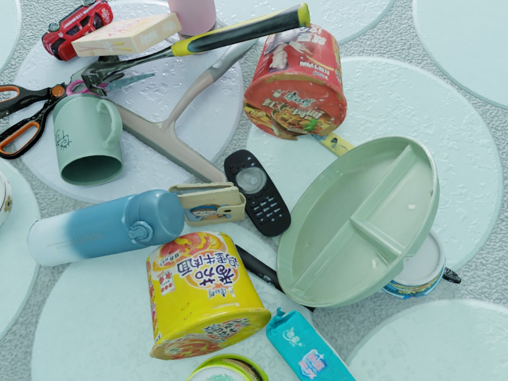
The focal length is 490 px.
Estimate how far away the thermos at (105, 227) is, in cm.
57.4
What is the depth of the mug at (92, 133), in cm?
65.7
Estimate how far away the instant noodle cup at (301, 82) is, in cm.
66.2
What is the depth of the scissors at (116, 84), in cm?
71.7
